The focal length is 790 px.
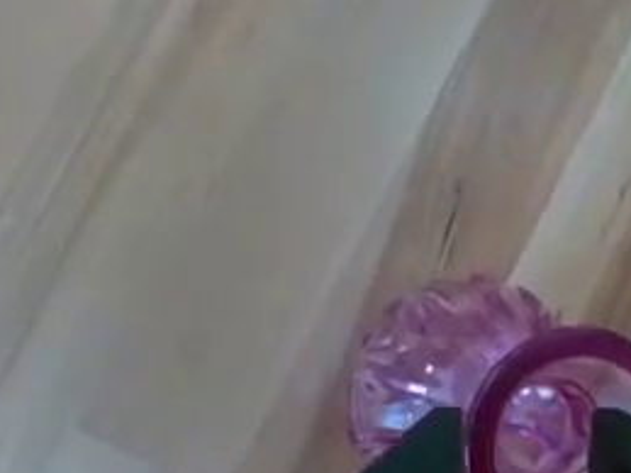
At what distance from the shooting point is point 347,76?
23.3 centimetres

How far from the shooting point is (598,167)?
233 mm

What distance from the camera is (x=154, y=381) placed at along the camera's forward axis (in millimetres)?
224

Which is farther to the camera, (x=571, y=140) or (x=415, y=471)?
(x=571, y=140)

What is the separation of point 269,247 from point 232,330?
0.03 meters

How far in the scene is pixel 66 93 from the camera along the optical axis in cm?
23.0

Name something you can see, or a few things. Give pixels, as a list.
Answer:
- pink translucent glass vase (546, 435)

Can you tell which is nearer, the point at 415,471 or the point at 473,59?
the point at 415,471

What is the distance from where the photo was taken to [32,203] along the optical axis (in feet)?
0.74

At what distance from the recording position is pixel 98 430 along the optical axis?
22.2cm

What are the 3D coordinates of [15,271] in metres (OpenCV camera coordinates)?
(-0.077, 0.010, 0.225)

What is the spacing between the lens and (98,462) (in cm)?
22.1

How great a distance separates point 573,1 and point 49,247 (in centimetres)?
16.6

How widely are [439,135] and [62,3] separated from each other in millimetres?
107

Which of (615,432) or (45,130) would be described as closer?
(615,432)

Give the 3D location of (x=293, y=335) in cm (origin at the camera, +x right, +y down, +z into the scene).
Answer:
(-0.5, 2.8, 22.6)

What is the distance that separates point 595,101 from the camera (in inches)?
9.25

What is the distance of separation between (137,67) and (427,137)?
3.20 inches
